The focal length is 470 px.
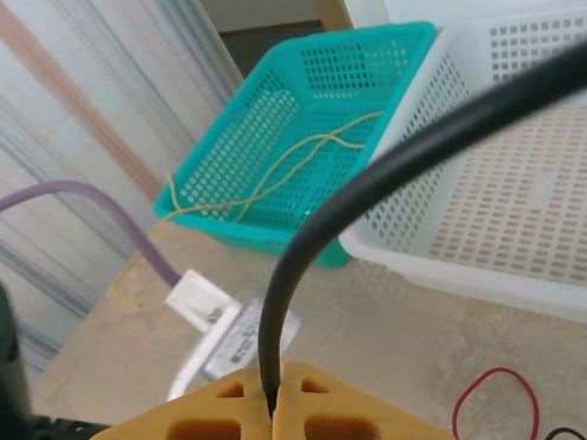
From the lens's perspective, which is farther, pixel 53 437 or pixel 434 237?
pixel 434 237

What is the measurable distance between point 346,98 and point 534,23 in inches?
10.63

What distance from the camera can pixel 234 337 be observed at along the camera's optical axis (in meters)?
0.179

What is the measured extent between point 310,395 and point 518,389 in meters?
0.370

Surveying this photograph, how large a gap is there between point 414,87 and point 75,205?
514 mm

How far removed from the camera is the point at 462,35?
55.8 centimetres

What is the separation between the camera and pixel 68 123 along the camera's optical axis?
0.674m

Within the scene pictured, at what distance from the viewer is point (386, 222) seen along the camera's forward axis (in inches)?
18.40

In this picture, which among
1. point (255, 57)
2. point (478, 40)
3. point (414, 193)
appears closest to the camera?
point (414, 193)

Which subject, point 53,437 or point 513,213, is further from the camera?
point 513,213

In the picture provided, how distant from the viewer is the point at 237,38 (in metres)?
3.053

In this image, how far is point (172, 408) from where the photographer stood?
0.241ft

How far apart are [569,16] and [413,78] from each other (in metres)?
0.167

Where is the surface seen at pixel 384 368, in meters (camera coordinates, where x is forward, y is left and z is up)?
(0.442, -0.084, -0.138)

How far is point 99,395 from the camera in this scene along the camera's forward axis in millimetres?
565

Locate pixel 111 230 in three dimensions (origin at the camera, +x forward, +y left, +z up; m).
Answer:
(0.757, 0.298, -0.017)

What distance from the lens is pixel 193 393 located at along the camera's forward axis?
0.257ft

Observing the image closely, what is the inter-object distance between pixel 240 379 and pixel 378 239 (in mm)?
382

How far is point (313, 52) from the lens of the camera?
69.5cm

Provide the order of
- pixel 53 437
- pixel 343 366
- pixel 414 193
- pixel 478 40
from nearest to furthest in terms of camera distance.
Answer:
pixel 53 437
pixel 343 366
pixel 414 193
pixel 478 40

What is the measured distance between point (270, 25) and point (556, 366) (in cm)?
274.8

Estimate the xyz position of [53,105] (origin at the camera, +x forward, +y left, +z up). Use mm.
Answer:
(653, 343, 163)
